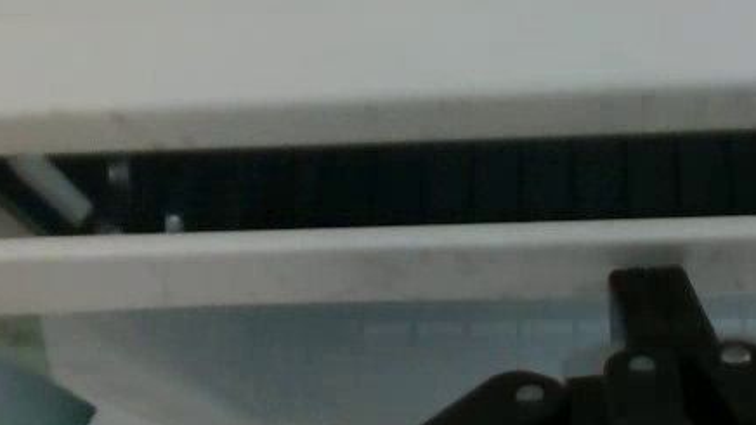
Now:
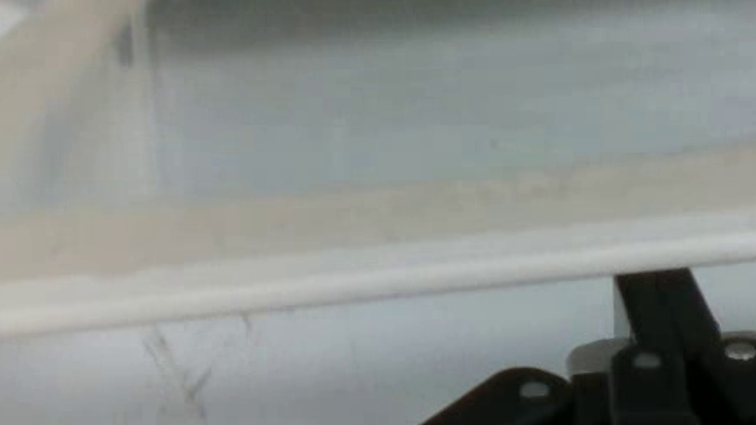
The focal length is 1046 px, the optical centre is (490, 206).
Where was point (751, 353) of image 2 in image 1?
on the gripper
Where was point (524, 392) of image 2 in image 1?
on the gripper
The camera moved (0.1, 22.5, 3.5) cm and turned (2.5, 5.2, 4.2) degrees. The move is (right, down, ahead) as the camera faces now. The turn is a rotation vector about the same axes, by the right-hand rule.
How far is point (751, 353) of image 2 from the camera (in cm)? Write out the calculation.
Same point in image 1: it moves with the camera, so can't triangulate
Depth by eye ≈ 14.5 cm
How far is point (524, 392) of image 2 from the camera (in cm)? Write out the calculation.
Same point in image 1: it moves with the camera, so can't triangulate
Depth by eye ≈ 13.6 cm
